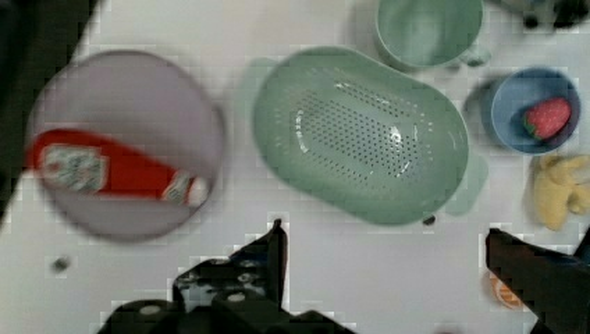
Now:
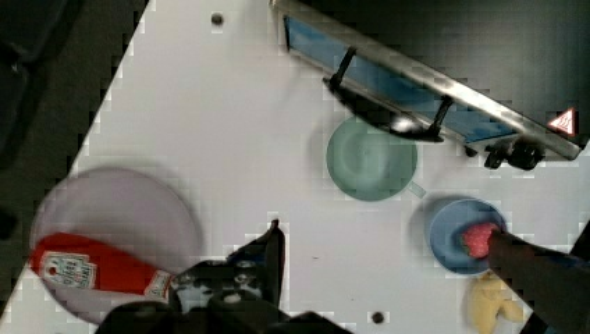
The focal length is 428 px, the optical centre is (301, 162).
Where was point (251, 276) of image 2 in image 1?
on the gripper
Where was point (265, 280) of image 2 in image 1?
on the gripper
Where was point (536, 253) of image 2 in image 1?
on the gripper
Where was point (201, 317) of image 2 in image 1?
on the gripper
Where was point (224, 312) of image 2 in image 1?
on the gripper
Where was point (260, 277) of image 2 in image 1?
on the gripper
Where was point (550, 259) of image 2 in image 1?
on the gripper
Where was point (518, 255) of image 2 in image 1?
on the gripper
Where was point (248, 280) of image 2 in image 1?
on the gripper
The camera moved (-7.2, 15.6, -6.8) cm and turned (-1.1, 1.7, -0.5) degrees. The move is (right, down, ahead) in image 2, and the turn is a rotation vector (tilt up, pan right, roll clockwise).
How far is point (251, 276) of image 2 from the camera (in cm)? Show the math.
Same point in image 1: it moves with the camera, so can't triangulate
Depth by eye: about 11.6 cm
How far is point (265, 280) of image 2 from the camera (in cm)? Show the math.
Same point in image 1: it moves with the camera, so can't triangulate
Depth by eye: about 11.5 cm
